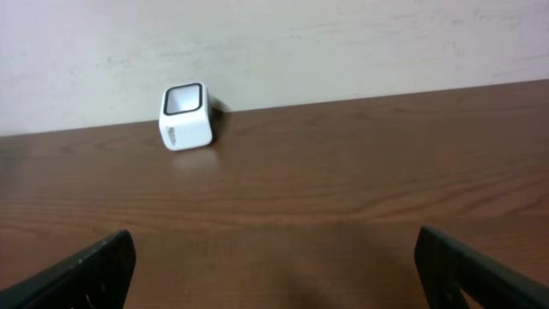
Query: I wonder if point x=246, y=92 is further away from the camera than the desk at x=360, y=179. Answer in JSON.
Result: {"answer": true}
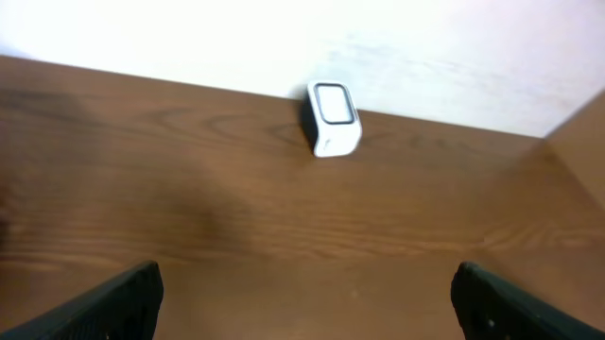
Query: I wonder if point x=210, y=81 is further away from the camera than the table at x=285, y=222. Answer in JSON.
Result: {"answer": true}
